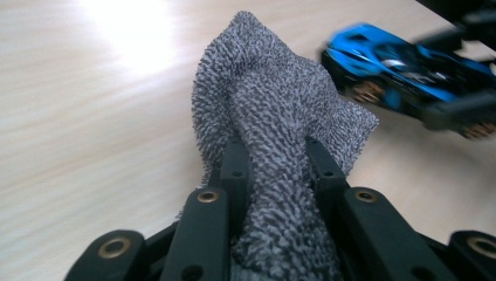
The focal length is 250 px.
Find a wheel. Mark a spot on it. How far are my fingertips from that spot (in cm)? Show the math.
Where the fingertips would meet: at (269, 157), depth ≈ 11.4 cm
Wheel: at (367, 90), depth ≈ 17.0 cm
Forward = object depth - fingertip depth = 17.0 - 11.4 = 5.6 cm
Right of the fingertips ≈ 7.1 cm
Down from the fingertips ≈ -4.1 cm
Straight-line distance = sqrt(forward^2 + right^2 + down^2) = sqrt(5.6^2 + 7.1^2 + (-4.1)^2) = 9.9 cm
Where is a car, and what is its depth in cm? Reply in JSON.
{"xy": [422, 82], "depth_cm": 16.8}
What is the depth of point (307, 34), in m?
0.281
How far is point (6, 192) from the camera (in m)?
0.129
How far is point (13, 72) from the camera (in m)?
0.169
